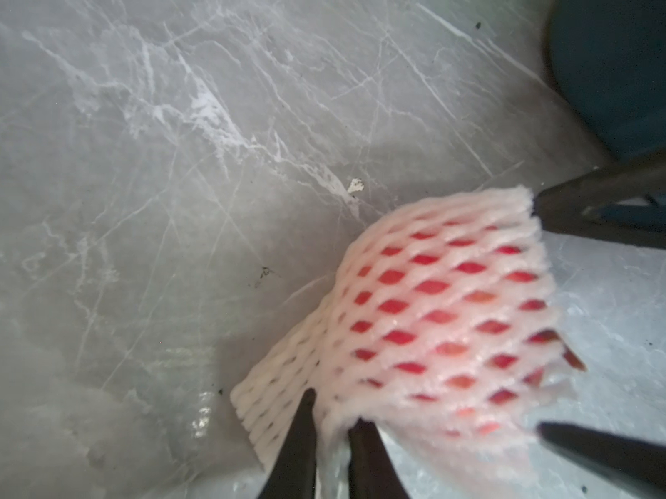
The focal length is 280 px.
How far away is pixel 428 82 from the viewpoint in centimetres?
13.3

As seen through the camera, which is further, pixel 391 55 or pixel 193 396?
pixel 391 55

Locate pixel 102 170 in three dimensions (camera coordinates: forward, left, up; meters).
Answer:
(0.106, 0.088, 0.028)

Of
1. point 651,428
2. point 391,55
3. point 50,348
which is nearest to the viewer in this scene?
point 50,348

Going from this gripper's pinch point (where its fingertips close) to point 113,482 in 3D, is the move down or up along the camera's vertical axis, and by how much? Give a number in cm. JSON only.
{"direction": "down", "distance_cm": 3.1}

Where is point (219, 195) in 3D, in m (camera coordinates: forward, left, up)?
(0.114, 0.046, 0.021)

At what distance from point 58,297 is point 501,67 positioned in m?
0.217

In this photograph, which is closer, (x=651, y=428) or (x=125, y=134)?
(x=125, y=134)

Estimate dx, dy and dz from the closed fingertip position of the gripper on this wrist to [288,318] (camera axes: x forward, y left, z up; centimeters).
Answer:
(2.1, 1.9, 2.2)

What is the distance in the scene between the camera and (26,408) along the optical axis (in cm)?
9.9

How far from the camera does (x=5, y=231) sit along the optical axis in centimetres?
10.0

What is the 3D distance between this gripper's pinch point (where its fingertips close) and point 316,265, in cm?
4.9

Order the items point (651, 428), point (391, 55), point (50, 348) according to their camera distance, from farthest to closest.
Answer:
point (651, 428)
point (391, 55)
point (50, 348)

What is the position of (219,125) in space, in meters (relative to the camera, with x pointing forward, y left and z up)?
(0.115, 0.047, 0.048)

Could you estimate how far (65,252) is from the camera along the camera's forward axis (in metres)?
0.103

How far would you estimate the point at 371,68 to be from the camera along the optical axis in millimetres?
128

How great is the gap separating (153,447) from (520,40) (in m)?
0.241

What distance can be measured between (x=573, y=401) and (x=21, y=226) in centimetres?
25.0

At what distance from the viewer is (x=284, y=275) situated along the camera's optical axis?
117 millimetres

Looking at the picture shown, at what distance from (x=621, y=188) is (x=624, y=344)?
0.123 m

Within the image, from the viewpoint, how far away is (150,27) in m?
0.111

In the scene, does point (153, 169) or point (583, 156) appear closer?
point (153, 169)

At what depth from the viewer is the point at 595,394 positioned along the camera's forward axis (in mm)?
144

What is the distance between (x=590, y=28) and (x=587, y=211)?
0.323 ft

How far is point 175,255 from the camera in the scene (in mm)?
110

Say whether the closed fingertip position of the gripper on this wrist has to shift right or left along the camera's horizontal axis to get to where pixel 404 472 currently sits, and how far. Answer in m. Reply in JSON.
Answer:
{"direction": "right", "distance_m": 0.031}

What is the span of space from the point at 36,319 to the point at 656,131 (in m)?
0.266
